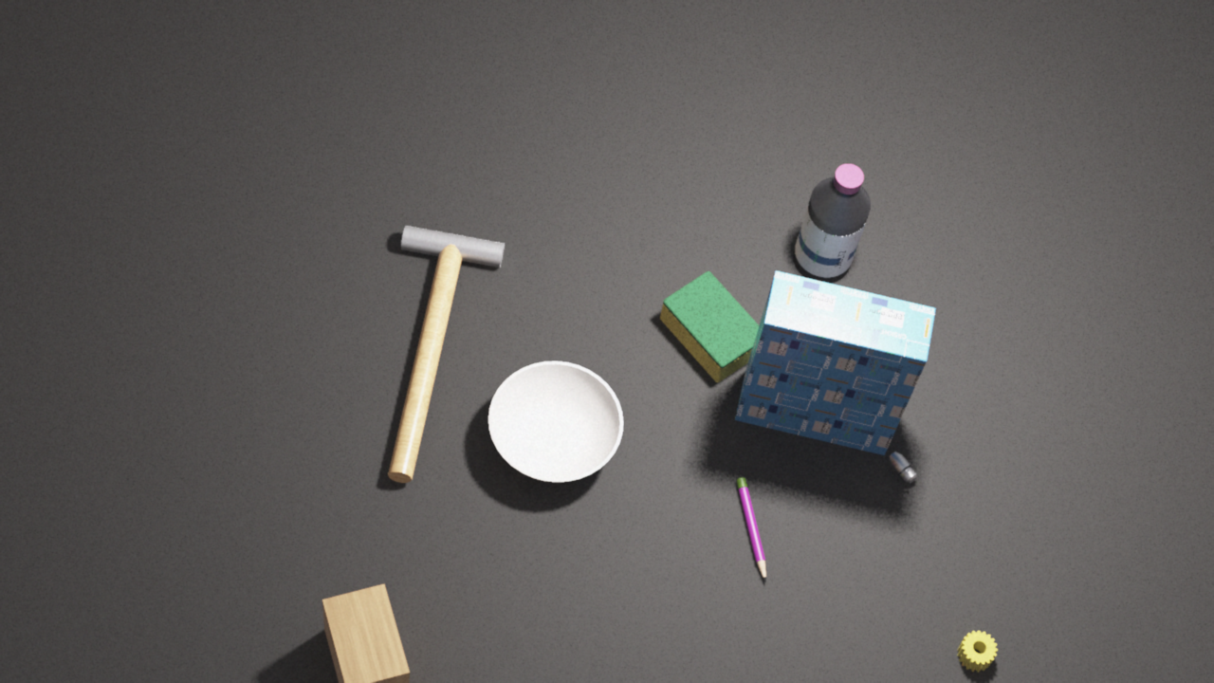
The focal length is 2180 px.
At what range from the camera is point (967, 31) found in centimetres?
262.3

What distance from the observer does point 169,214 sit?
240.2 cm

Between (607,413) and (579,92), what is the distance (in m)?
0.43

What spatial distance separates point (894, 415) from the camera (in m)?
2.25

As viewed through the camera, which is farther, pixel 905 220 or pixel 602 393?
pixel 905 220

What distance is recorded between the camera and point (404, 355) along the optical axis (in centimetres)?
234.3

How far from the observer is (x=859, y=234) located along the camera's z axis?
236.4 centimetres

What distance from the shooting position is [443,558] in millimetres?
2233

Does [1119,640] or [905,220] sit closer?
[1119,640]

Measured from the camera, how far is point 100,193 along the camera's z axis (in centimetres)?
240.8

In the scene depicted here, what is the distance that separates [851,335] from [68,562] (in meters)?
0.81

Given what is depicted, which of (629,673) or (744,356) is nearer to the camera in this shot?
(629,673)

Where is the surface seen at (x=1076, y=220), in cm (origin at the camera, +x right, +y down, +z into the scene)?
(53.9, -13.9, 250.3)

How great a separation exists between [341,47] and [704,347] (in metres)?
0.57

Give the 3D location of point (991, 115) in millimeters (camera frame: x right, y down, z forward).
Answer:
(452, -266, 2565)

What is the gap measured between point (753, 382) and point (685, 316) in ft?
0.43

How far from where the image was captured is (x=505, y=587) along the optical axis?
7.295 feet
